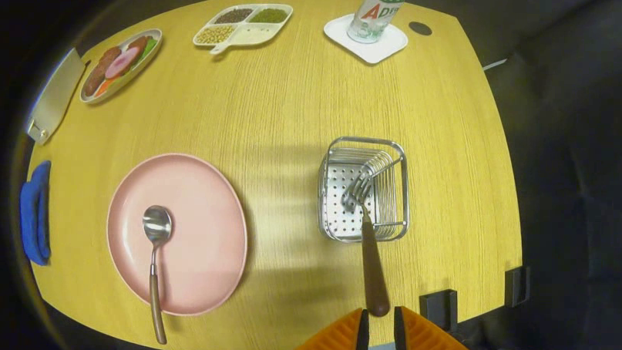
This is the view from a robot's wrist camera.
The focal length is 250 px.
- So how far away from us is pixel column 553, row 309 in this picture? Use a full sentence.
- The camera is separated from pixel column 553, row 309 by 0.38m.
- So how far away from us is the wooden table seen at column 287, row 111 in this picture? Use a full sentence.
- The camera is separated from the wooden table seen at column 287, row 111 by 0.34m.
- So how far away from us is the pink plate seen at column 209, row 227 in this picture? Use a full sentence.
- The camera is separated from the pink plate seen at column 209, row 227 by 0.28m.
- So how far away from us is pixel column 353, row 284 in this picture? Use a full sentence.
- The camera is separated from pixel column 353, row 284 by 0.28m.
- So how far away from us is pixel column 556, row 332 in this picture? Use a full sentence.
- The camera is separated from pixel column 556, row 332 by 0.34m.
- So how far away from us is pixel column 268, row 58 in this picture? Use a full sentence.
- The camera is separated from pixel column 268, row 58 by 0.38m.
